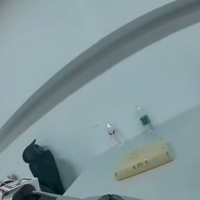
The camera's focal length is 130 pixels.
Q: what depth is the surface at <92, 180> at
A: 562 mm.
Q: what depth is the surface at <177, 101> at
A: 878 mm.
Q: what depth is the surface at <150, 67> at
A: 941 mm.
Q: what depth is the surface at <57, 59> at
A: 998 mm.
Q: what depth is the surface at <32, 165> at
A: 1157 mm.
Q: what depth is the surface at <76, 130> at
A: 1112 mm.
